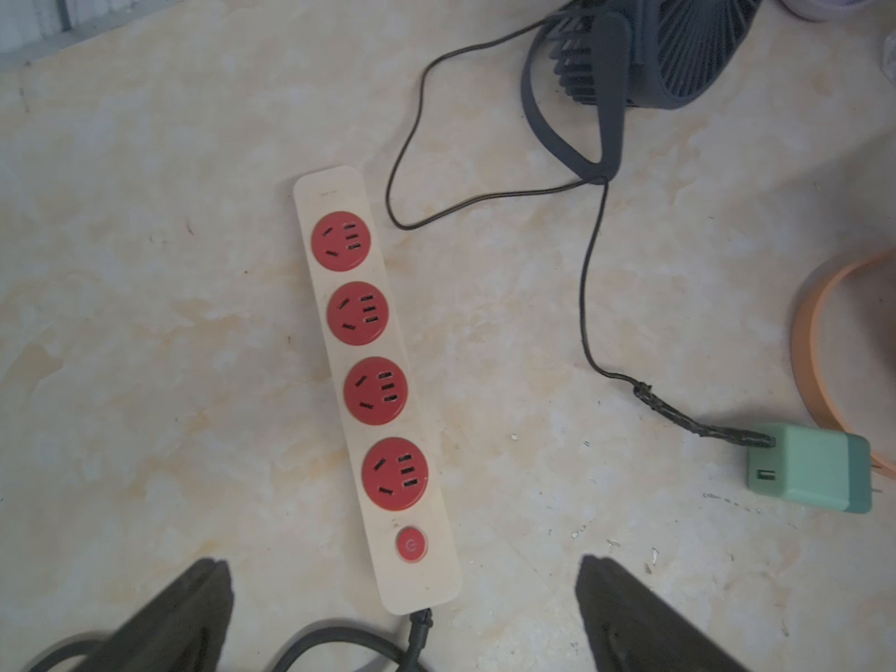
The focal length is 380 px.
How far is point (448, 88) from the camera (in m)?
0.28
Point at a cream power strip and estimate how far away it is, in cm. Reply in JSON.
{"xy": [393, 451], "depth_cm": 21.2}
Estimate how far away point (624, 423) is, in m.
0.24
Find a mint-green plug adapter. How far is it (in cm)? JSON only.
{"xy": [815, 470], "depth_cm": 20.8}
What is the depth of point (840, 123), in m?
0.27
